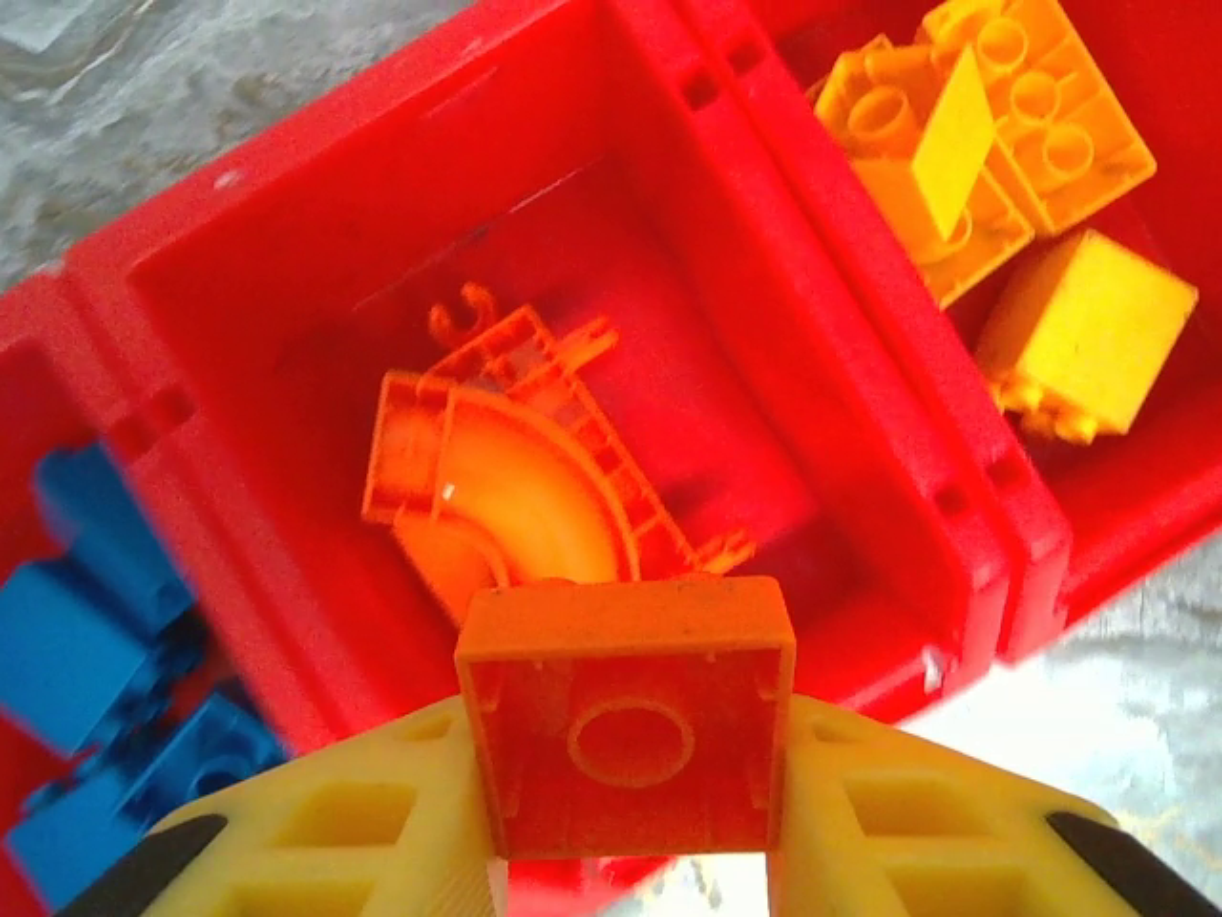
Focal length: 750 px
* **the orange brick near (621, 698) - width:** 0.030 meters
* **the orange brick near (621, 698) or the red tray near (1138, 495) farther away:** The red tray
